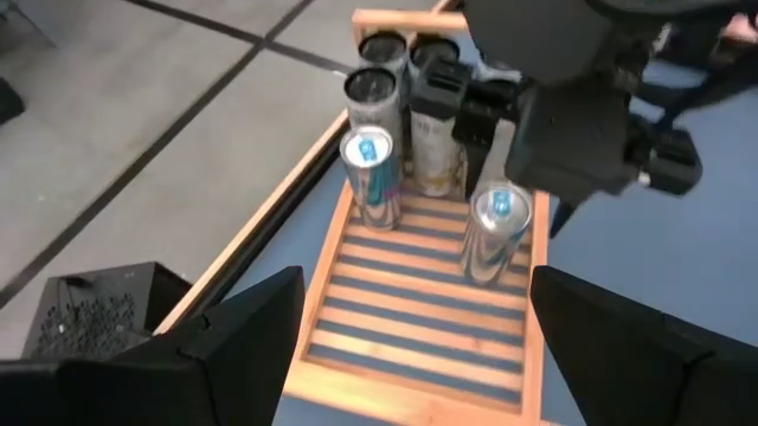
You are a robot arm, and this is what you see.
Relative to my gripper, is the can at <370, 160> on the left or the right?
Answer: Left, as far as I can tell.
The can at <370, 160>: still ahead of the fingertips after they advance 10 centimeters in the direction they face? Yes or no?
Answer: yes
